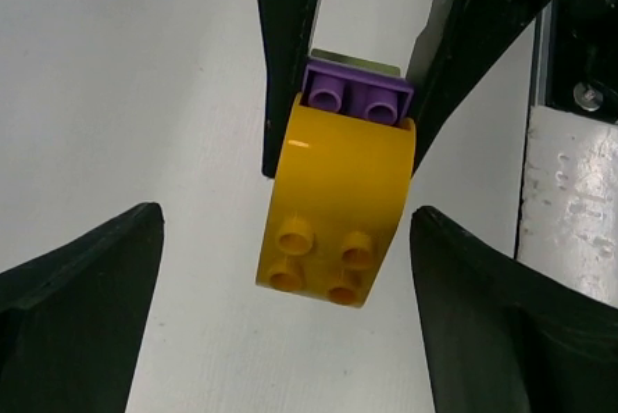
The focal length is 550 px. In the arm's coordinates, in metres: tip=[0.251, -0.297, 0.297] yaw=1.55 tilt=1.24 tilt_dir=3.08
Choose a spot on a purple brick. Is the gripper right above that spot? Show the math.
Purple brick: pixel (340, 89)
Going straight down, the gripper lands at: (282, 216)
Error right in the image ≈ 0.014 m
Error up in the image ≈ 0.033 m
Image right, in the arm's axes = (cos(yaw), sin(yaw)) = (cos(1.55), sin(1.55)) = (0.021, 1.000)
Image up, in the arm's axes = (-sin(yaw), cos(yaw)) = (-1.000, 0.021)
Move = error right × image right + error up × image up = 0.014 × (0.021, 1.000) + 0.033 × (-1.000, 0.021) = (-0.033, 0.015) m
Goal = tip + move = (0.251, -0.297) + (-0.033, 0.015) = (0.218, -0.282) m
Length of the move = √((-0.033)² + 0.015²) = 0.036 m
Lined up (within 0.02 m)? 0.036 ≥ 0.02, so no
